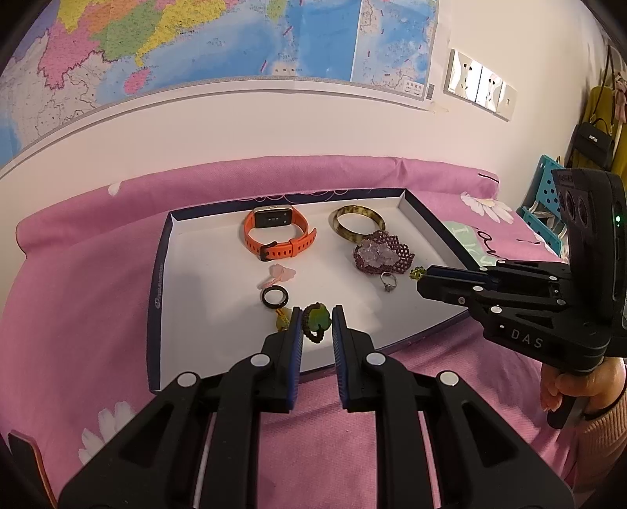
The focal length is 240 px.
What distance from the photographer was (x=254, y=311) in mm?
183

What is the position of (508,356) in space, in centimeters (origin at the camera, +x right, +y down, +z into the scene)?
(19.0, 10.2, 16.4)

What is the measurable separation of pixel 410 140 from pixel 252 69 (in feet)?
0.89

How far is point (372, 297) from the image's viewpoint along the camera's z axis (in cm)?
20.7

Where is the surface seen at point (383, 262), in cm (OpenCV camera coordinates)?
(6.5, 0.9, 22.6)

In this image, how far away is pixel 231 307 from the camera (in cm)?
18.2

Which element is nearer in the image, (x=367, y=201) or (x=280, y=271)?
(x=280, y=271)

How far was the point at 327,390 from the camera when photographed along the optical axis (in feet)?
0.48

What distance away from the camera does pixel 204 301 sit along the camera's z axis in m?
0.18

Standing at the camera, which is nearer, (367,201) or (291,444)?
(291,444)

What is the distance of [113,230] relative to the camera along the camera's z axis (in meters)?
0.21

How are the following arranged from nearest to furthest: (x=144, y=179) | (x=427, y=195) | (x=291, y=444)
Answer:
1. (x=291, y=444)
2. (x=144, y=179)
3. (x=427, y=195)

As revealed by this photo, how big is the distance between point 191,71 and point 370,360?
320 mm

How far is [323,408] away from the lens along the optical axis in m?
0.14

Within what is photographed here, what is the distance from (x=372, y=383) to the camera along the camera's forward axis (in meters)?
0.07

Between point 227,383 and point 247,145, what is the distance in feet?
0.96

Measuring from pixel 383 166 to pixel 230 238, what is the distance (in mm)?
254
